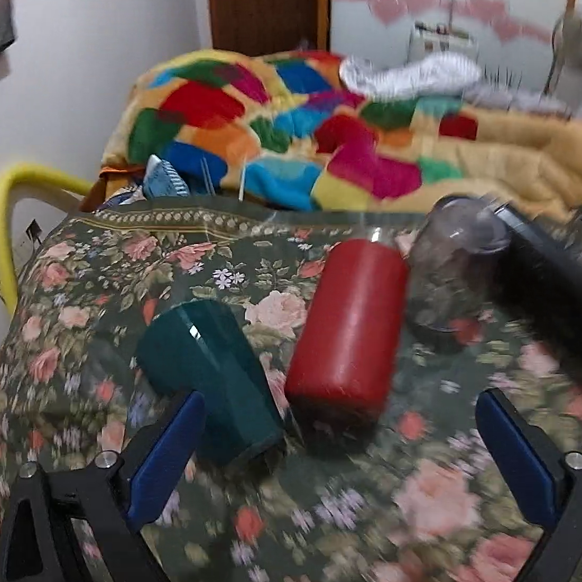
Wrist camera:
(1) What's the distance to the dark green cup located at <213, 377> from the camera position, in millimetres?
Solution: 156
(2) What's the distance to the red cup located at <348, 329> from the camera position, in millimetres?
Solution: 181
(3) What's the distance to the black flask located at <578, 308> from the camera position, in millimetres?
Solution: 198
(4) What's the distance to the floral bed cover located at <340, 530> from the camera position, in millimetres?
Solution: 163
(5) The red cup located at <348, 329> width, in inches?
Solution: 2.2
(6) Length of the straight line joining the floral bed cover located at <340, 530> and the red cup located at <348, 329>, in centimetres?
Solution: 12.6
